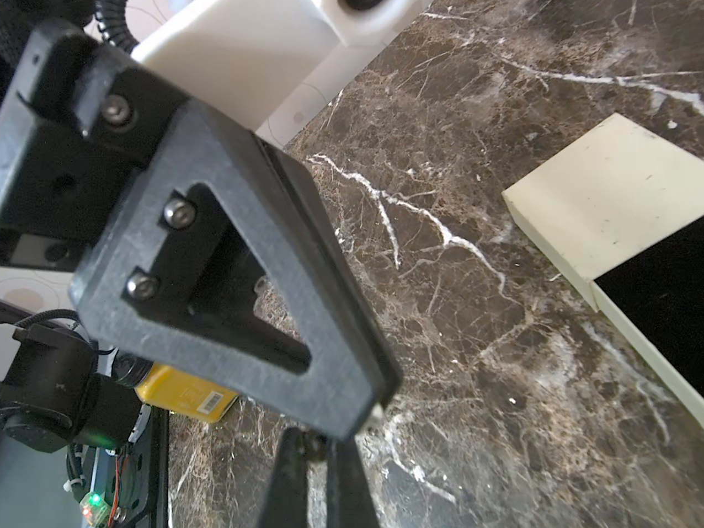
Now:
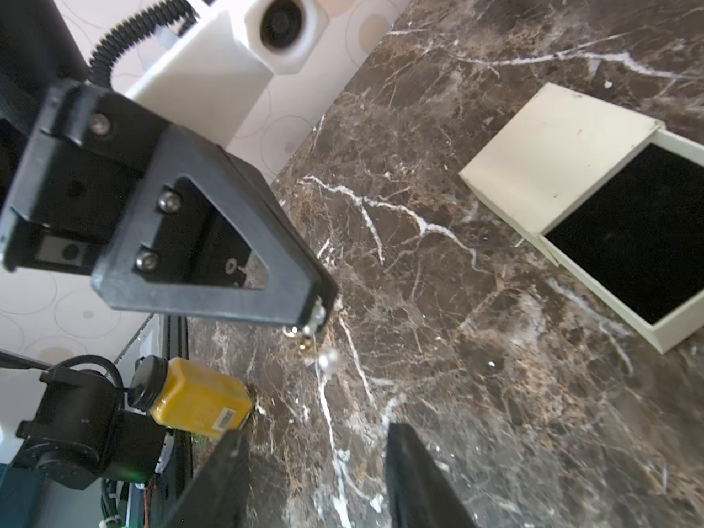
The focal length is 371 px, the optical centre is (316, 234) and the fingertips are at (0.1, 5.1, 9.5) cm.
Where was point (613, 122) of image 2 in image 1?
[690, 175]
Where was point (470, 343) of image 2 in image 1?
[491, 374]
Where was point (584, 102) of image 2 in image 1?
[657, 145]
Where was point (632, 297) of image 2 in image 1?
[687, 366]
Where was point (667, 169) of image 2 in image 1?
out of view
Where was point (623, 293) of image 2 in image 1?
[678, 360]
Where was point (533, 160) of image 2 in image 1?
[592, 197]
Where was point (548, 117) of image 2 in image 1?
[613, 152]
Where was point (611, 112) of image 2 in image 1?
[689, 164]
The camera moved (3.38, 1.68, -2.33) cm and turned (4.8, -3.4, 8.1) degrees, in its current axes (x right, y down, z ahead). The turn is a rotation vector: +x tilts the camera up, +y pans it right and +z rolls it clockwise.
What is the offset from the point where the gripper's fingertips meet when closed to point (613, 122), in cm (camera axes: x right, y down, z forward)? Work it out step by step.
In image 1: (690, 175)
Lens distortion: small
Without the rotation = (690, 175) rotated by (-4.8, 3.4, -8.1) degrees = (720, 148)
Parallax in x = 720 − 613 = 107 px
Pixels from centre = 720 − 316 = 404 px
Depth = (focal length × move right − pixels from centre × move ahead) ÷ parallax = (371 × 3.38 − 404 × (-2.33)) ÷ 107 = (1253.98 − (-941.32)) ÷ 107 = 2195.3 ÷ 107 = 20.5 cm
Right of the camera ≈ 16.4 cm
Down from the camera ≈ -5.8 cm
From the fingertips = (right, down, depth) − fingertips = (16.4, -5.8, 20.5) − (0.1, 5.1, 9.5) = (16.3, -10.9, 11.0) cm
Between the fingers? no
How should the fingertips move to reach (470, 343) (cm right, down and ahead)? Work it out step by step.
In image 1: (491, 374)
Lens distortion: small
Without the rotation = (491, 374) rotated by (-4.8, 3.4, -8.1) degrees = (547, 386)
Parallax in x = 547 − 470 = 77 px
Pixels from centre = 547 − 316 = 231 px
Depth = (focal length × move right − pixels from centre × move ahead) ÷ parallax = (371 × 3.38 − 231 × (-2.33)) ÷ 77 = (1253.98 − (-538.23)) ÷ 77 = 1792.21 ÷ 77 = 23.3 cm
Right of the camera ≈ 9.6 cm
Down from the camera ≈ 6.4 cm
From the fingertips = (right, down, depth) − fingertips = (9.6, 6.4, 23.3) − (0.1, 5.1, 9.5) = (9.5, 1.3, 13.8) cm
Between the fingers? no
